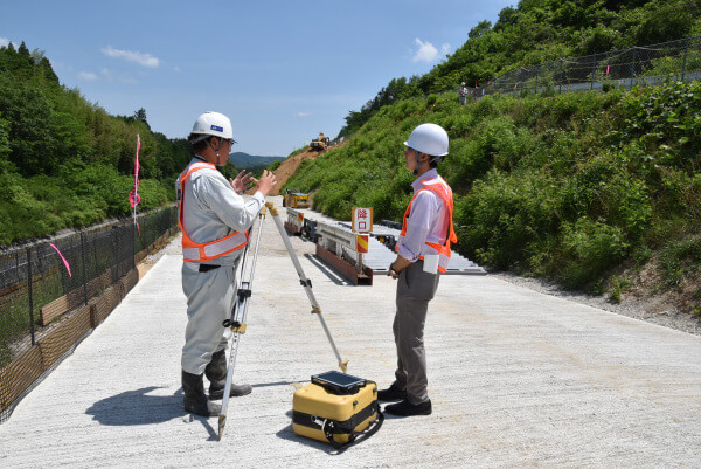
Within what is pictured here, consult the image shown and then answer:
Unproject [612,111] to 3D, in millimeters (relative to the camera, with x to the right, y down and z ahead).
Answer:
(8190, -3830, 14125)

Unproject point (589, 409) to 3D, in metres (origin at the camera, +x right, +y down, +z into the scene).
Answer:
(2.06, 1.51, 3.89)

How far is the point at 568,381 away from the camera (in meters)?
4.55

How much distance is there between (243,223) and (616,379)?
4071 mm

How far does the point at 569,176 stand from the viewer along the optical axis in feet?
41.8

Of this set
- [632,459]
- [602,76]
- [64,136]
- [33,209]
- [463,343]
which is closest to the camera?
[632,459]

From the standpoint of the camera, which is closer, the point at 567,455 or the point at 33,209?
the point at 567,455

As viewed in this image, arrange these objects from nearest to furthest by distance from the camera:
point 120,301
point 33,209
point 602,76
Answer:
point 120,301, point 602,76, point 33,209

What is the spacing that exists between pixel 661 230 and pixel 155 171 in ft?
237

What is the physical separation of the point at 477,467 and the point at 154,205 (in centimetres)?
5246

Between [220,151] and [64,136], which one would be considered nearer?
[220,151]

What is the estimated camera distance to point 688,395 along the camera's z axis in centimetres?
427

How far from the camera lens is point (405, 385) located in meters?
3.90

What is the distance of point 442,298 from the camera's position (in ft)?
28.1

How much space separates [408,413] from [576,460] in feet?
4.04

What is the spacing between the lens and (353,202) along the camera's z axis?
26.4m

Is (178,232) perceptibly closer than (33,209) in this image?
Yes

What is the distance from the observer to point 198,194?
3.40 meters

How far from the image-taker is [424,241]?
136 inches

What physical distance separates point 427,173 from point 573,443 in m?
2.28

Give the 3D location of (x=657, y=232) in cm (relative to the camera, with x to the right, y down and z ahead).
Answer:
(621, -5, 916)

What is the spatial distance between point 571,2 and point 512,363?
58323 mm

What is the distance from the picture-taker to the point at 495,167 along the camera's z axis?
52.7ft
